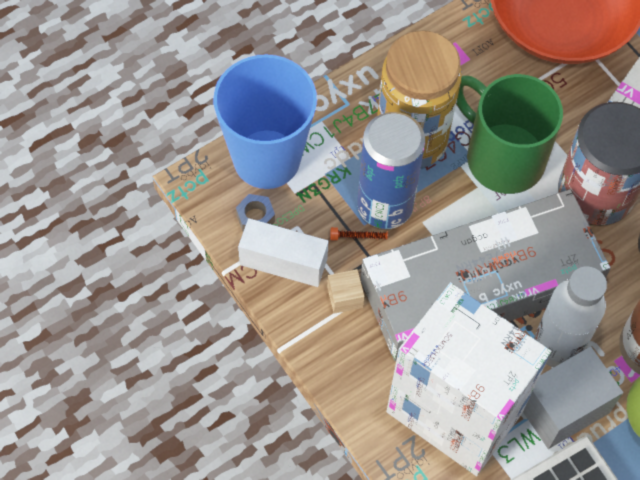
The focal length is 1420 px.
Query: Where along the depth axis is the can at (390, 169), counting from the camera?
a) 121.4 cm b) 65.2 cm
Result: a) 121.4 cm
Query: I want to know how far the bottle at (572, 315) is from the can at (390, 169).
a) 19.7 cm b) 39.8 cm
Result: a) 19.7 cm
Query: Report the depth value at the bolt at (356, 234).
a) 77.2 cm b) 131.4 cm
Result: b) 131.4 cm
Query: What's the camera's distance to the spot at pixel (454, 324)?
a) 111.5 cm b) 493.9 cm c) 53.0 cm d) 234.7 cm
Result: a) 111.5 cm
